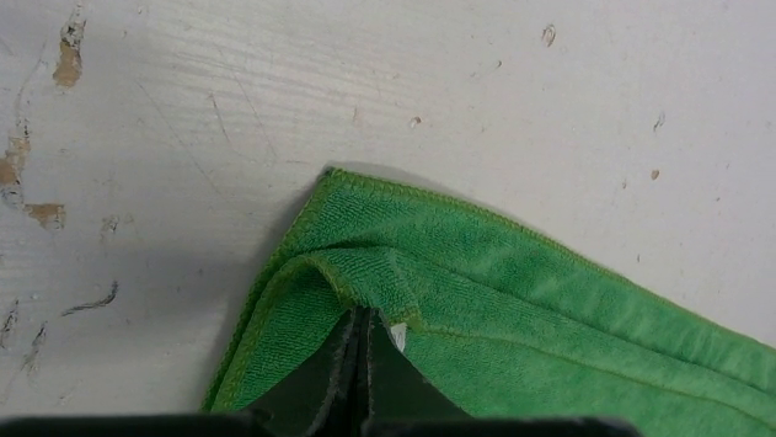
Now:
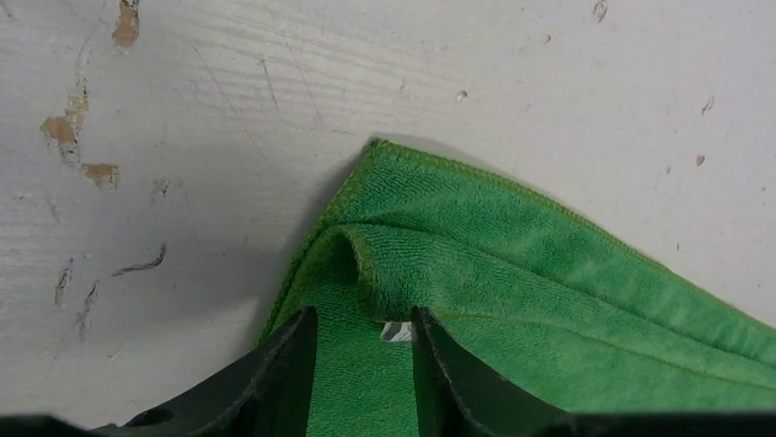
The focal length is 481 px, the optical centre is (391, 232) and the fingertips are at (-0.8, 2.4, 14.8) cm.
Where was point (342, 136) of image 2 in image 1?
[296, 165]
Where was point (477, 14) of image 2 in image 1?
[427, 42]
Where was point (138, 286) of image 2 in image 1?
[89, 324]
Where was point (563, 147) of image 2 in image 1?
[520, 167]
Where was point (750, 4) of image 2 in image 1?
[693, 25]
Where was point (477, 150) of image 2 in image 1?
[434, 174]
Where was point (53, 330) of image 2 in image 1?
out of view
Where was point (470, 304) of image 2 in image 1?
[431, 317]
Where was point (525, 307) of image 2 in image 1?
[487, 321]
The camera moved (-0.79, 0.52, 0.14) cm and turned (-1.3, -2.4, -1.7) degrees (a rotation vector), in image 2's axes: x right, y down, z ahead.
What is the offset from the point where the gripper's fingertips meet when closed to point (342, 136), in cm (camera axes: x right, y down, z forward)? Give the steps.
Same point in image 1: (296, 165)
Lens distortion: small
With the camera's turn undone = (296, 165) rotated by (1.3, 2.4, 1.7) degrees = (319, 152)
Parallax in x = 319 - 342 = -23 px
Pixels from centre = 319 - 391 = -72 px
Depth = (focal length * move right - pixels from centre * move ahead) / parallax = (481 * (-0.79) - (-72) * 0.14) / (-23) = (-379.99 - (-10.08)) / (-23) = -369.91 / (-23) = 16.1 cm
Right of the camera = (x - centre x) * depth / focal length = (342 - 391) * 16.1 / 481 = -1.6 cm
Down from the camera = (y - centre y) * depth / focal length = (136 - 232) * 16.1 / 481 = -3.2 cm
From the fingertips = (right, down, depth) - fingertips = (-1.6, -3.2, 16.1) - (-0.8, 2.4, 14.8) = (-0.8, -5.6, 1.3) cm
Between the fingers? no
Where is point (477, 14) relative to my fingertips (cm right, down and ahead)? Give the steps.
Same point in image 1: (427, 42)
Lens distortion: small
With the camera's turn undone = (427, 42) rotated by (1.3, 2.4, 1.7) degrees = (454, 30)
Parallax in x = 454 - 477 = -23 px
Pixels from centre = 454 - 391 = 63 px
Depth = (focal length * move right - pixels from centre * move ahead) / parallax = (481 * (-0.79) - 63 * 0.14) / (-23) = (-379.99 - 8.82) / (-23) = -388.81 / (-23) = 16.9 cm
Right of the camera = (x - centre x) * depth / focal length = (477 - 391) * 16.9 / 481 = 3.0 cm
Down from the camera = (y - centre y) * depth / focal length = (14 - 232) * 16.9 / 481 = -7.7 cm
From the fingertips = (right, down, depth) - fingertips = (3.0, -7.7, 16.9) - (-0.8, 2.4, 14.8) = (3.8, -10.1, 2.1) cm
Between the fingers? no
